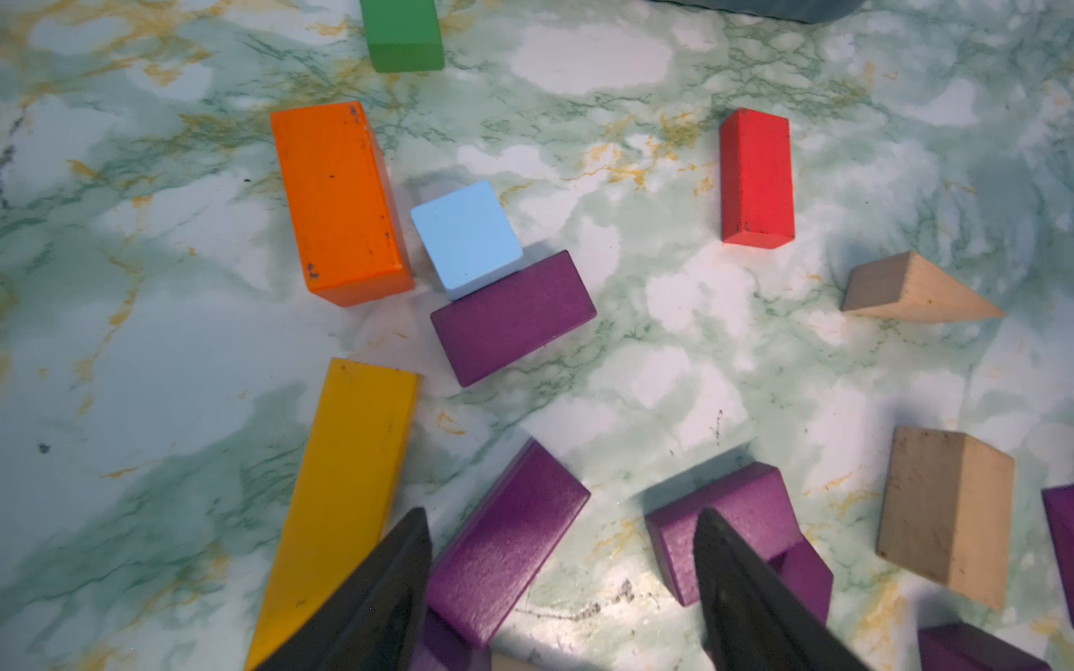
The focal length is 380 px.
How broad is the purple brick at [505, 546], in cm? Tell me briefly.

Side to side, the width of the purple brick at [505, 546] is about 3.1 centimeters.

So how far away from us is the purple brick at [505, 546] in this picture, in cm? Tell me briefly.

The camera is separated from the purple brick at [505, 546] by 13.4 centimeters.

